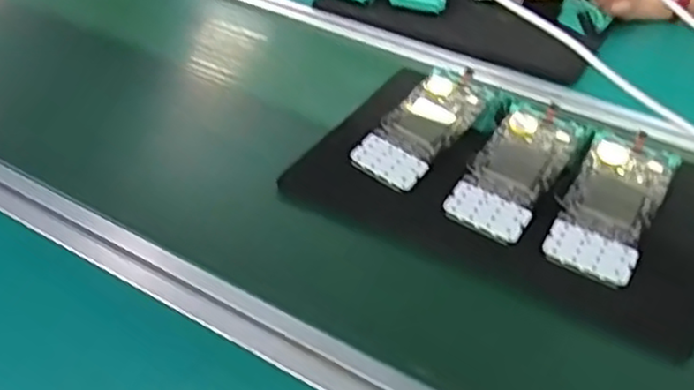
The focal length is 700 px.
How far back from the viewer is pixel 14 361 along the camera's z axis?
1095 millimetres

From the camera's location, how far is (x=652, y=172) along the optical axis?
0.587 meters

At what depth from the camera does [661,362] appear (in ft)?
1.677

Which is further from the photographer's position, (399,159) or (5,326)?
(5,326)

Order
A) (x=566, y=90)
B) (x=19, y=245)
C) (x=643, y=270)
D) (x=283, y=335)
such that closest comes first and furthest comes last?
1. (x=283, y=335)
2. (x=643, y=270)
3. (x=566, y=90)
4. (x=19, y=245)

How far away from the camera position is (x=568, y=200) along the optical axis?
580 millimetres

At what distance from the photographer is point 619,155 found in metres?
0.601

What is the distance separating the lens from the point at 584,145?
0.612 metres

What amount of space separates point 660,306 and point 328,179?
0.288 metres

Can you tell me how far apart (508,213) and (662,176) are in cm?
13.4

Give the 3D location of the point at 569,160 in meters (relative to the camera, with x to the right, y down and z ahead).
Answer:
(0.193, -0.030, 0.604)

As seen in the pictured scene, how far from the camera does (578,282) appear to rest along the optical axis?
540 millimetres

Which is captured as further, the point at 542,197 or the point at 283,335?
the point at 542,197

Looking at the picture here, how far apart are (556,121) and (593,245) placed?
0.440ft

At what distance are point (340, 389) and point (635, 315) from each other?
23.4cm

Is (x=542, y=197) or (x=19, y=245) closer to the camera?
(x=542, y=197)

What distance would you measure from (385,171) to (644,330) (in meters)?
0.247

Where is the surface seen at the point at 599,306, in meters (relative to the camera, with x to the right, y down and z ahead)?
(0.192, 0.085, 0.530)

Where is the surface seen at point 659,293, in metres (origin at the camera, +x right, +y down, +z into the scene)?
(0.237, 0.075, 0.528)

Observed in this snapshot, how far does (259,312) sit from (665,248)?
12.78 inches

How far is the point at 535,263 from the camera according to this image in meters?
0.553

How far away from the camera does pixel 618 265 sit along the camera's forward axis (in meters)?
0.541

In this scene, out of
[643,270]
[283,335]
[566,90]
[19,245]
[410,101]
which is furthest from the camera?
[19,245]
